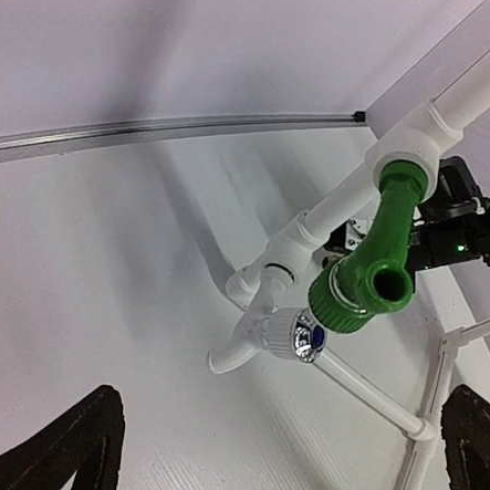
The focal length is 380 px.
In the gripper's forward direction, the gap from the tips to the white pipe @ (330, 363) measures two hundred sixty-four millimetres.
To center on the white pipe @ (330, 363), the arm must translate right.
